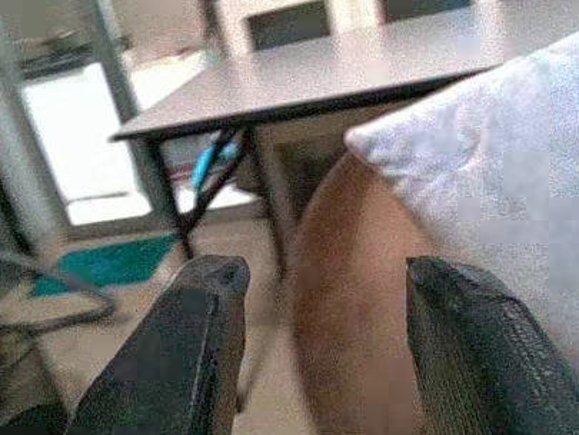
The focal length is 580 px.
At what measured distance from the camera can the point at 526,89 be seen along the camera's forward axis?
0.282 metres

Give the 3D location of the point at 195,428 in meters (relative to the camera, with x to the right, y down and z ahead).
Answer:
(-0.010, 0.021, 0.059)

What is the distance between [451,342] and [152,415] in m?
0.040

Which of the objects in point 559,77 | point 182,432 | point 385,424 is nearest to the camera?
point 182,432

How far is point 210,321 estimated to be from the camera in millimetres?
72

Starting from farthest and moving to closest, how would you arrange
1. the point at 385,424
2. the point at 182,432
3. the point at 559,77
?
1. the point at 385,424
2. the point at 559,77
3. the point at 182,432

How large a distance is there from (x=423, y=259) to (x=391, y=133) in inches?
8.89

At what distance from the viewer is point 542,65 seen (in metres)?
0.280

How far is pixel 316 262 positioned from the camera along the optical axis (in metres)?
0.644

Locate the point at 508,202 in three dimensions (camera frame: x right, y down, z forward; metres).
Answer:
(0.108, -0.007, 0.287)

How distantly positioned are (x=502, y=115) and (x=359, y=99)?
25.43 inches

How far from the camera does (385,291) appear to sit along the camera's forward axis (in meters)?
0.609

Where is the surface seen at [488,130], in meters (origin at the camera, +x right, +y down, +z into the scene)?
(0.100, -0.043, 0.292)

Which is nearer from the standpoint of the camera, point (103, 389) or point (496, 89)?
point (103, 389)

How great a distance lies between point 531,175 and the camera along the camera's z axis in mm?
281

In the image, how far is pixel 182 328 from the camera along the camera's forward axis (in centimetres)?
7.1

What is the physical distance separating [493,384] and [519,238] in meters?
0.240

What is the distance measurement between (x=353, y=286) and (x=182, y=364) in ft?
1.806

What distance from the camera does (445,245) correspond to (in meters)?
0.308

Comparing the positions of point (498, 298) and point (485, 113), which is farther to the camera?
point (485, 113)

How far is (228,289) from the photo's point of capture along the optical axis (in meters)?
0.081
